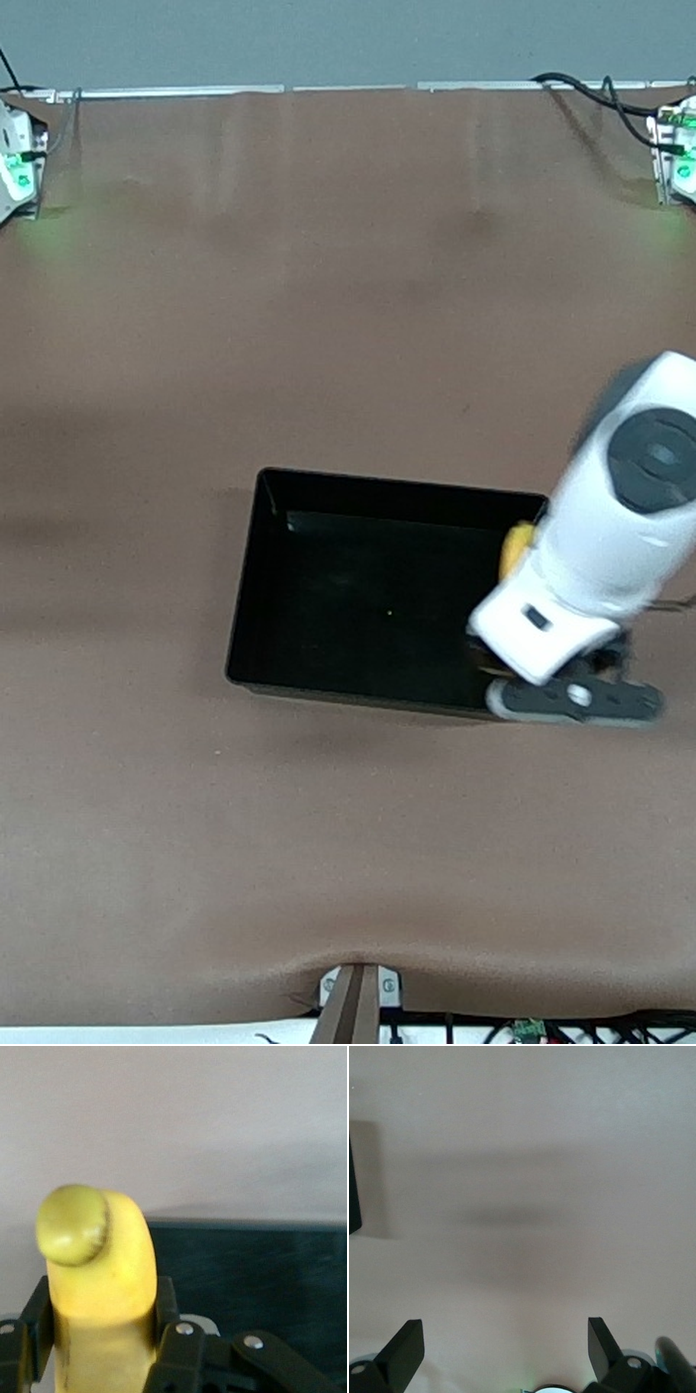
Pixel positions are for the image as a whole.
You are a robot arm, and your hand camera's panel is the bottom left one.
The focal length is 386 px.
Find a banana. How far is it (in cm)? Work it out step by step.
Pixel: (98, 1284)
Endpoints: (51, 1297), (156, 1285)
Size in pixels = √((156 - 51)² + (1297 - 1285)²) = 106 px
Actual size ≈ 3.7 cm
Depth = focal length × actual size / size in pixels = 386 × 3.7 / 106 = 13.5 cm
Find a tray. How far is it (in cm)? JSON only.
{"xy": [304, 1299], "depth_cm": 34.3}
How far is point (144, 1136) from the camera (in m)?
0.345
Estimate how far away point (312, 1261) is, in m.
0.344
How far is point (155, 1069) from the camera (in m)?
0.347
